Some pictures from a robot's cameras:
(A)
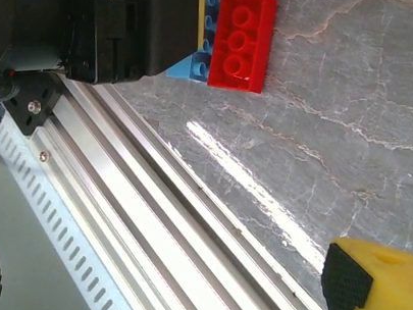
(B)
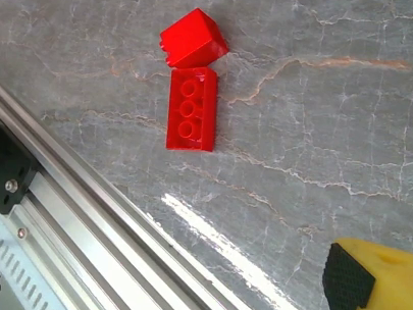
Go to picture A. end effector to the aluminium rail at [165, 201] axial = 17.7 cm
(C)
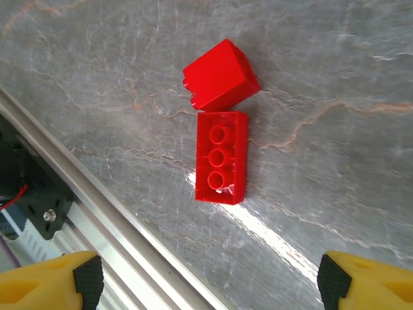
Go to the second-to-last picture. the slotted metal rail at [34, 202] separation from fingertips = 35.1 cm
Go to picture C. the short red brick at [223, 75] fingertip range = 12.1 cm
